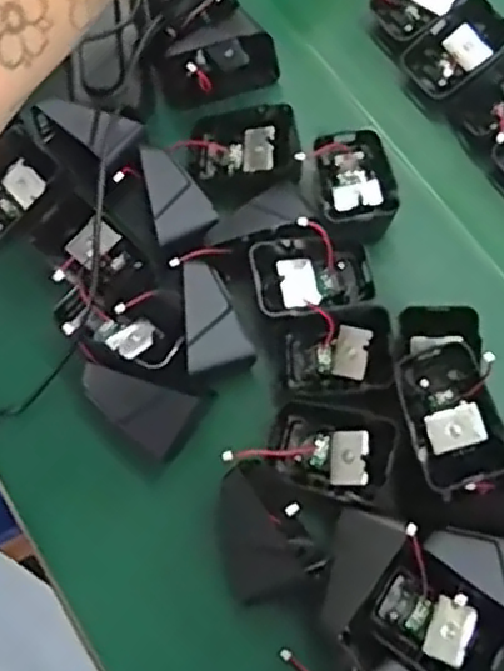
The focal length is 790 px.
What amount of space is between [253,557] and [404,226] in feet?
0.756

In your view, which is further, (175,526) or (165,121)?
(165,121)

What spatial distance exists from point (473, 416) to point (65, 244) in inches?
9.71

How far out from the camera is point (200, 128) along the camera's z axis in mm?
485

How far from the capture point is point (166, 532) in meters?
0.442

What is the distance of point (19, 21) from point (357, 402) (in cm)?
24.8

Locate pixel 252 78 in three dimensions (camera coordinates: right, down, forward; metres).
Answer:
(0.000, -0.167, 0.501)

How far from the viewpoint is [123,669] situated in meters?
0.424

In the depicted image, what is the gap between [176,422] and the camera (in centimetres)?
42.8

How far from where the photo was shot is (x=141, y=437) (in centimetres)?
43.2

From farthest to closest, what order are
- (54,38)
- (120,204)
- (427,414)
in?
1. (120,204)
2. (427,414)
3. (54,38)

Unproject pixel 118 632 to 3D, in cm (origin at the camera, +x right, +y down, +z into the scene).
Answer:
(-6.5, 14.7, 43.2)

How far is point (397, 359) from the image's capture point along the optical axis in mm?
416

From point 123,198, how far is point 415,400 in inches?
8.66

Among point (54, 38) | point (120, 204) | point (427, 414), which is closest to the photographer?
point (54, 38)

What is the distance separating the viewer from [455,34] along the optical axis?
1.601 ft

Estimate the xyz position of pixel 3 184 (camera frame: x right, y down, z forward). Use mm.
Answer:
(-150, -93, 492)

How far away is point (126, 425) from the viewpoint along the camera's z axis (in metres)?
0.434

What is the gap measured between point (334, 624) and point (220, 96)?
318 mm

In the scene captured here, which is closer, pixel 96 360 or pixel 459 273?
pixel 96 360

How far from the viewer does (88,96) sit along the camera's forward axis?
49.9 centimetres
